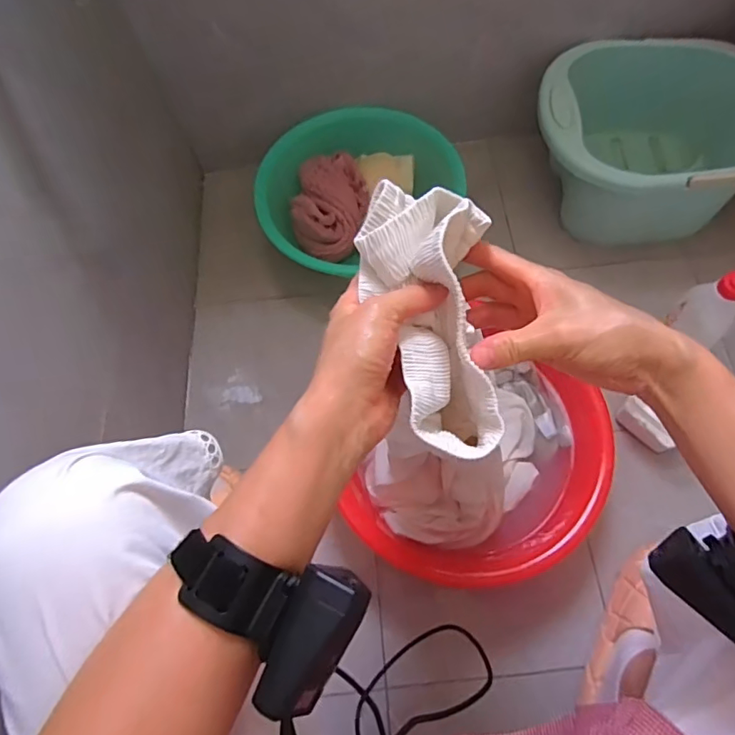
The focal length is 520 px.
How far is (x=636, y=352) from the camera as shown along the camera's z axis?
1.044 ft

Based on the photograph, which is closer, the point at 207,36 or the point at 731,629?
the point at 731,629

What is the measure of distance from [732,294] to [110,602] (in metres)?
0.759

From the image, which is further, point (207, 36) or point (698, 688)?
point (207, 36)

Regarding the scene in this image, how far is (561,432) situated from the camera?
74.6 cm

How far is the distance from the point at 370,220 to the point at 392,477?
38.9cm

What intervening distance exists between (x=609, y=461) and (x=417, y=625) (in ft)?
1.133

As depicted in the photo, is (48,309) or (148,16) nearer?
(48,309)

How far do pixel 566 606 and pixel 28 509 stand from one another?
0.673 meters

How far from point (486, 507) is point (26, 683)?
1.610 ft

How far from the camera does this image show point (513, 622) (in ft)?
2.429

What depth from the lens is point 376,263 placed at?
35.9 cm

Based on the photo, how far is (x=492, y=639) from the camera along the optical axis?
28.99 inches

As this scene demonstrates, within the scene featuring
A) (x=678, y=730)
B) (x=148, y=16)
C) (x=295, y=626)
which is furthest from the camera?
(x=148, y=16)

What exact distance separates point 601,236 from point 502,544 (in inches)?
23.68

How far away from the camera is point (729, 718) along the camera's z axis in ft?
1.111

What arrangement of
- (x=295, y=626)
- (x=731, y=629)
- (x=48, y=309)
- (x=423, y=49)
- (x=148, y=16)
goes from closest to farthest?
1. (x=295, y=626)
2. (x=731, y=629)
3. (x=48, y=309)
4. (x=148, y=16)
5. (x=423, y=49)

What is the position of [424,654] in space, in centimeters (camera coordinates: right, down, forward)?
(7.7, 37.1, 71.0)

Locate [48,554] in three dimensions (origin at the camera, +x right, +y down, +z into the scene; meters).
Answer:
(-0.174, 0.101, 0.300)

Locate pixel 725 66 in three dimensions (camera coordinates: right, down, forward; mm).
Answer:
(601, -508, 829)

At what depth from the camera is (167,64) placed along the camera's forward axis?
81.1 cm

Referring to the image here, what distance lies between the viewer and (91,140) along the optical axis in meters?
0.646

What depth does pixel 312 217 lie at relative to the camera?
87.3cm
